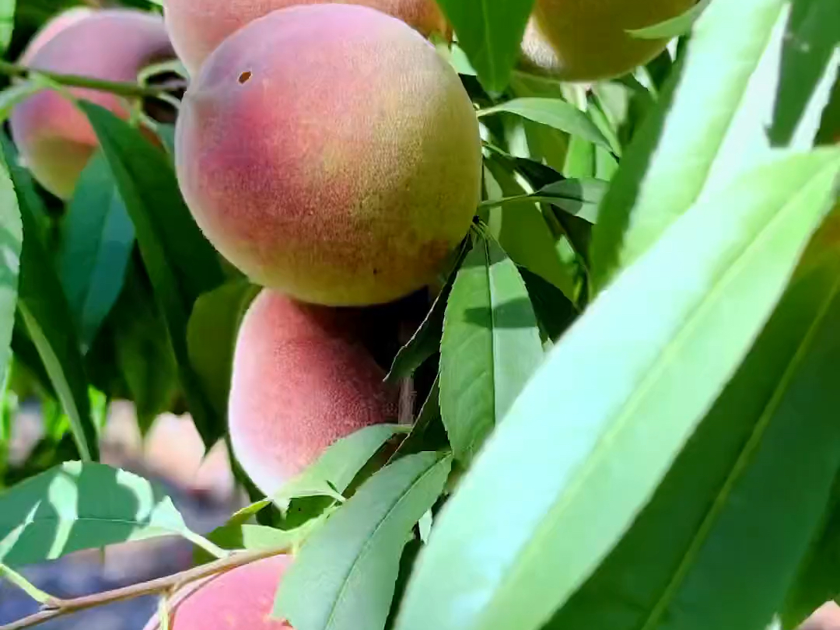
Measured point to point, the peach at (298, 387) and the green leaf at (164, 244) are 8 cm apart.
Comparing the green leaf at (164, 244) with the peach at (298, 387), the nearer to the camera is the peach.
